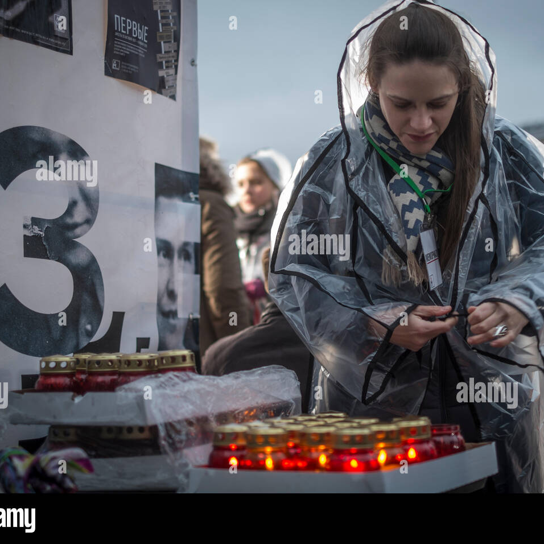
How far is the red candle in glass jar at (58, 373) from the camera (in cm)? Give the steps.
Edges: (36, 381), (76, 381)
True size ≈ 7.5 cm
Apparent size = 76 - 36 = 40 px
Focal length ≈ 670 px
Depth = focal length · true size / apparent size = 670 · 7.5 / 40 = 125.6 cm
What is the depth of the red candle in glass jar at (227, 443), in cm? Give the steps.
Edges: (227, 424), (227, 468)
True size ≈ 6.9 cm
Apparent size = 468 - 424 = 44 px
Depth = focal length · true size / apparent size = 670 · 6.9 / 44 = 105.1 cm
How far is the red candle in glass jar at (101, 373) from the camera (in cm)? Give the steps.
Edges: (101, 353), (101, 391)
True size ≈ 7.0 cm
Apparent size = 391 - 353 = 38 px
Depth = focal length · true size / apparent size = 670 · 7.0 / 38 = 123.4 cm
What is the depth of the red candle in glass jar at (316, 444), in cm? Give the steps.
Edges: (316, 424), (316, 470)
True size ≈ 6.7 cm
Apparent size = 470 - 424 = 46 px
Depth = focal length · true size / apparent size = 670 · 6.7 / 46 = 97.6 cm
